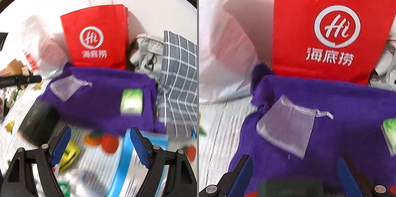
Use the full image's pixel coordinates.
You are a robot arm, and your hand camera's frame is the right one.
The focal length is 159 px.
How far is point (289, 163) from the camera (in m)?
0.240
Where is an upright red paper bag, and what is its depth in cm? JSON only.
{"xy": [334, 23], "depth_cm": 23.6}
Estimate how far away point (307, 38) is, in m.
0.264
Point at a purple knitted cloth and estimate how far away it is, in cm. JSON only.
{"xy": [350, 134], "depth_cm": 29.4}
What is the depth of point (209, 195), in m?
0.066
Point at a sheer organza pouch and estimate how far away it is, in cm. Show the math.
Location: (285, 129)
Edges: (271, 107), (310, 136)
Size in pixels = √((310 - 271)² + (136 - 107)²) = 49 px
True size ≈ 8.5 cm
Distance = focal length × true size / size in pixels = 159 × 8.5 / 49 = 27.6 cm
